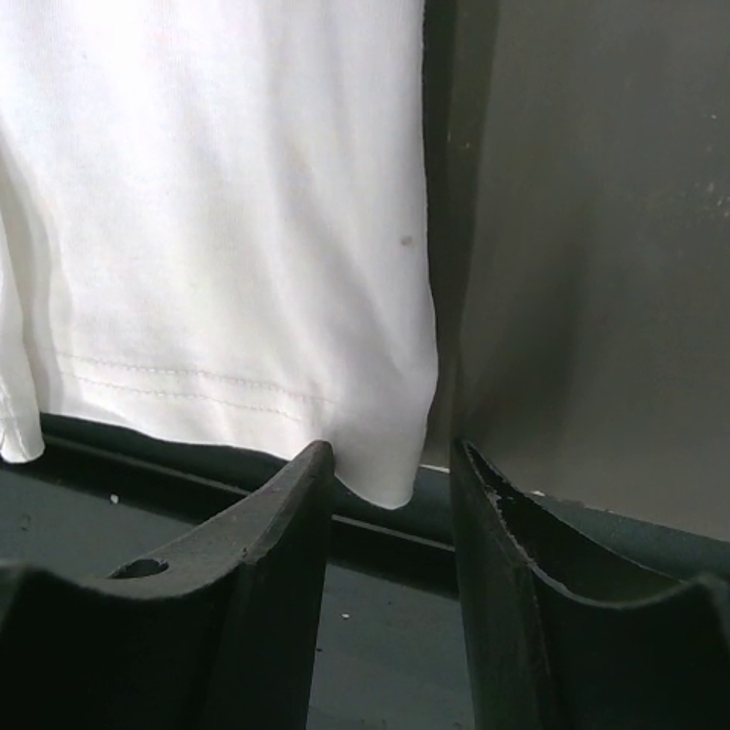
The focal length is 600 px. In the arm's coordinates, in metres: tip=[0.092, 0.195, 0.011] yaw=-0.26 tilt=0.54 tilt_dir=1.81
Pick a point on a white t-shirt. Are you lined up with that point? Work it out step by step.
White t-shirt: at (174, 201)
Where the gripper would land: (391, 450)
Error right in the picture ≈ -0.051 m
Error up in the picture ≈ 0.058 m
Picture right, in the arm's axes = (cos(yaw), sin(yaw)) = (cos(-0.26), sin(-0.26)) = (0.966, -0.257)
Picture up, in the arm's axes = (-sin(yaw), cos(yaw)) = (0.257, 0.966)
Move = error right × picture right + error up × picture up = -0.051 × (0.966, -0.257) + 0.058 × (0.257, 0.966) = (-0.034, 0.069) m
New position = tip + move = (0.092, 0.195) + (-0.034, 0.069) = (0.058, 0.264) m
Length of the move = √((-0.034)² + 0.069²) = 0.077 m
Lined up (within 0.02 m)? 0.077 ≥ 0.02, so no
